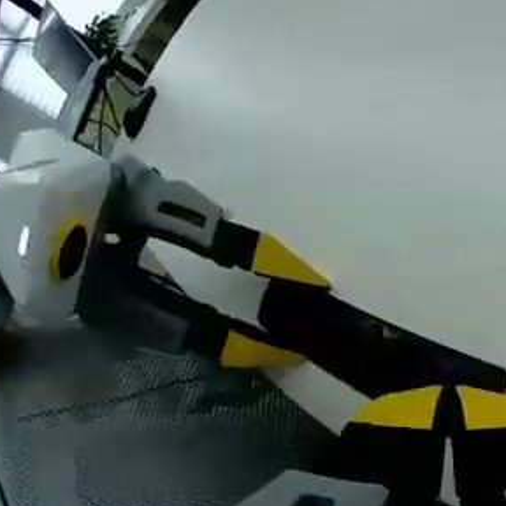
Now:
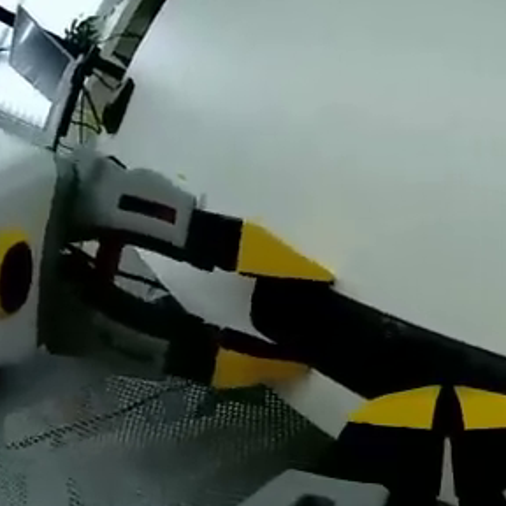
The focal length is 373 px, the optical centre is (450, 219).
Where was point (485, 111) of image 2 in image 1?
[471, 146]
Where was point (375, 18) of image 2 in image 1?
[384, 55]
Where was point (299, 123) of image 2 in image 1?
[312, 145]
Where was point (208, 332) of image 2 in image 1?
[221, 319]
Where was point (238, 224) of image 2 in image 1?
[256, 234]
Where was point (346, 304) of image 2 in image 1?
[341, 307]
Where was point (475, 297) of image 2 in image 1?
[451, 303]
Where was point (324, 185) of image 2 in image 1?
[330, 201]
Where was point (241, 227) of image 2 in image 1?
[258, 237]
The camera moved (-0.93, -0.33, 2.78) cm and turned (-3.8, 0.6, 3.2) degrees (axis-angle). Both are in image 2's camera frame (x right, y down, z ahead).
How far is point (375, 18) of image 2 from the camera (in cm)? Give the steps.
In image 1: (384, 55)
Lens distortion: too large to triangulate
Estimated depth: about 20.4 cm
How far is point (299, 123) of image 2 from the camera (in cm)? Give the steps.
In image 1: (312, 145)
Lens distortion: too large to triangulate
Estimated depth: about 20.6 cm
